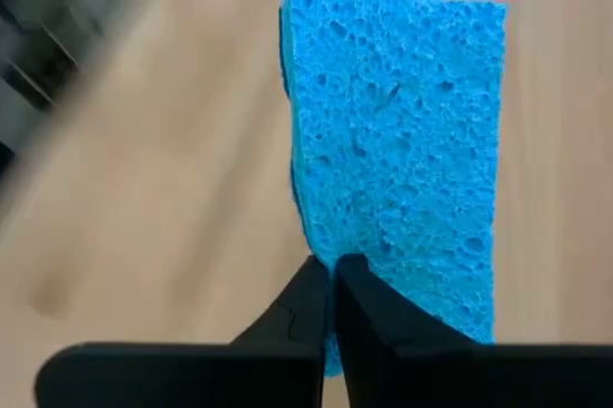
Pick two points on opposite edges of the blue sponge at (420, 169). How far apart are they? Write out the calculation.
Actual size ≈ 5.6 cm
Edge pixels: (293, 164), (495, 172)
Size in pixels = √((495 - 293)² + (172 - 164)²) = 202 px
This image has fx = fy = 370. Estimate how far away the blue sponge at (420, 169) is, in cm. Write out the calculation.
Distance = focal length × actual size / size in pixels = 370 × 5.6 / 202 = 10.3 cm
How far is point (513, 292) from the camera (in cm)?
18.9
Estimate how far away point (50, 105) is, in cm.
31.2
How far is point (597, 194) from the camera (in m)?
0.202
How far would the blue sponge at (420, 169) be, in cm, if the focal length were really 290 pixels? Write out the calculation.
Distance = focal length × actual size / size in pixels = 290 × 5.6 / 202 = 8.0 cm
